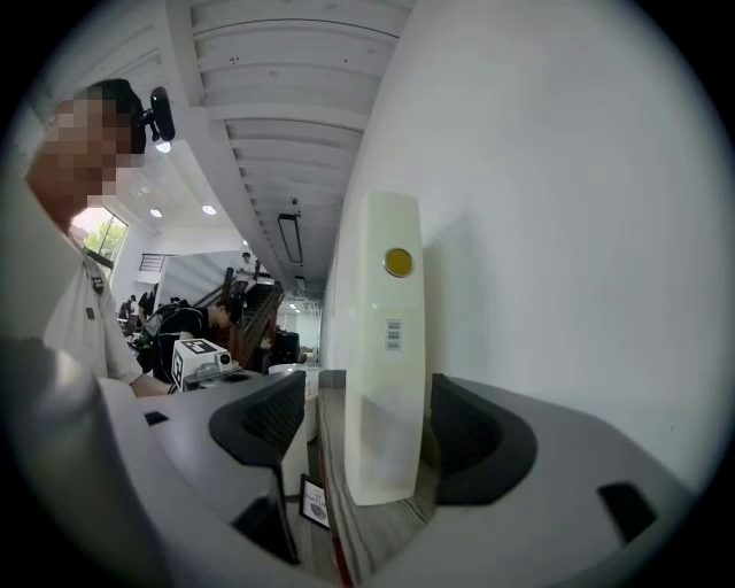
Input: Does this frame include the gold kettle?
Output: no
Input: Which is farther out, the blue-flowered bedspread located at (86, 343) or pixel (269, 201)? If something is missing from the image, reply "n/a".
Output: n/a
Input: From the camera, how far is pixel (481, 269)?
Output: 0.16 metres
Input: At which pixel can you see any box, and how far away, in m? If something is missing from the image, reply "n/a".
Output: (385, 369), 0.12 metres
